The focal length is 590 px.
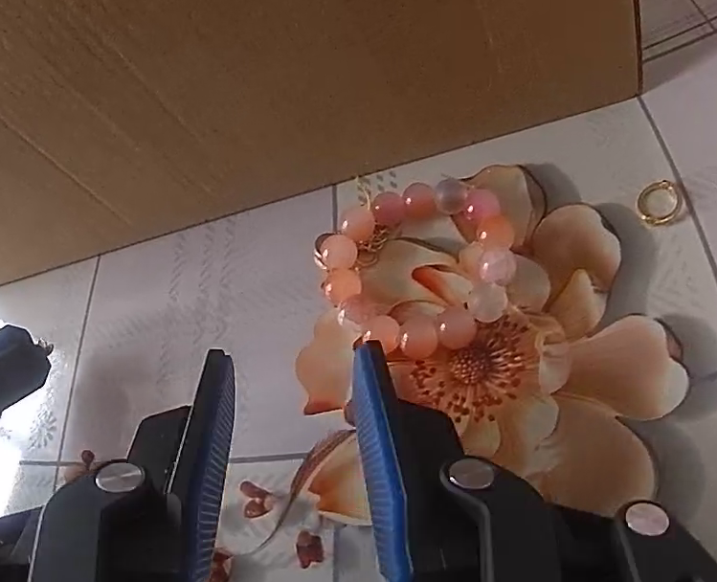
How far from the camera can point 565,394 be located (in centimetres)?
12.9

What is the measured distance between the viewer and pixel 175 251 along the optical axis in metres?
0.20

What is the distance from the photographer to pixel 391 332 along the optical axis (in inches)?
5.79

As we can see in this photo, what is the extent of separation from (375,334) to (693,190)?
9.2 centimetres

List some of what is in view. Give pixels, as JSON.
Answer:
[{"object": "small gold ring", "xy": [661, 201]}, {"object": "pink-orange bead bracelet", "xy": [420, 271]}]

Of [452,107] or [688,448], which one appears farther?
[452,107]

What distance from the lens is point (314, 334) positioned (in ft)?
0.53

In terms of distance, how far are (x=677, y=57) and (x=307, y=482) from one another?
161 mm

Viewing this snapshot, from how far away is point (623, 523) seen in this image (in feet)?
0.24

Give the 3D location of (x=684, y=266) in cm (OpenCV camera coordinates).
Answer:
(8.1, -0.4, 12.9)

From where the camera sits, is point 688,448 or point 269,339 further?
point 269,339

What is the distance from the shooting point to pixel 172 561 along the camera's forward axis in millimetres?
67

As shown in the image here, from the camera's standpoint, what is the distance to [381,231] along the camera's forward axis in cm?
16.6

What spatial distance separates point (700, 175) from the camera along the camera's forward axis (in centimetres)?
13.6

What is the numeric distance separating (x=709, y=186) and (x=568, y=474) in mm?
81

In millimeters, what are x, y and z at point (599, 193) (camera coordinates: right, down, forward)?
(65, -24, 148)

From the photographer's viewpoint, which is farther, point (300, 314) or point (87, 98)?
point (300, 314)
